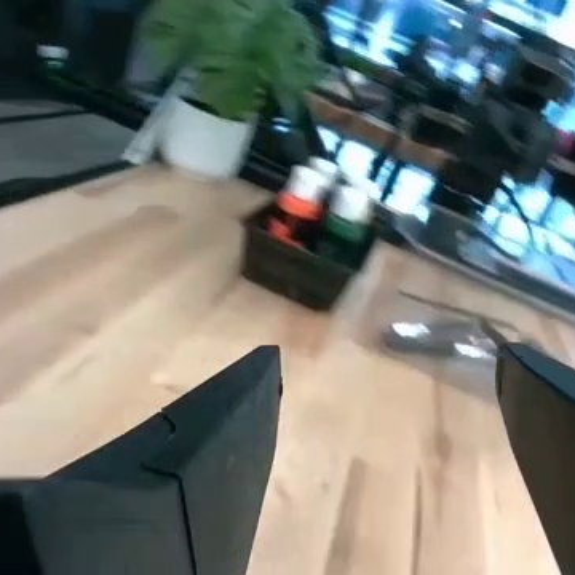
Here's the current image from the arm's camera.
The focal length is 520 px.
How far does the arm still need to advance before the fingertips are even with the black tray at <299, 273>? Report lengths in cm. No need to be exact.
About 32 cm
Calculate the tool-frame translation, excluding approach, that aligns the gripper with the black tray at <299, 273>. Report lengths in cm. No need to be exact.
Left: 6 cm and down: 9 cm
